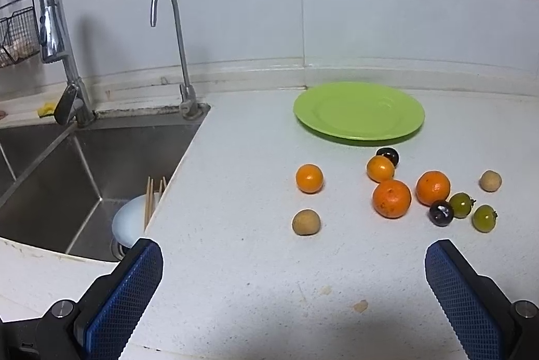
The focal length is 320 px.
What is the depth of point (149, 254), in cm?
9.3
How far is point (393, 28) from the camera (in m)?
0.589
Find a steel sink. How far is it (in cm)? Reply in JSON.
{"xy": [38, 183], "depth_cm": 48.1}
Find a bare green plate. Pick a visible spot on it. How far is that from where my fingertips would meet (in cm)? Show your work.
Where the fingertips would meet: at (293, 233), depth ≈ 13.1 cm
Bare green plate: at (359, 111), depth ≈ 54.0 cm
Ahead = object depth − fingertip depth = 54.0 − 13.1 = 40.9 cm
Right of the fingertips ≈ 11.2 cm
Down from the fingertips ≈ -10.1 cm
Distance = √(ahead² + right² + down²) = √(40.9² + 11.2² + (-10.1)²) = 43.6 cm
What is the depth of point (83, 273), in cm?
26.6
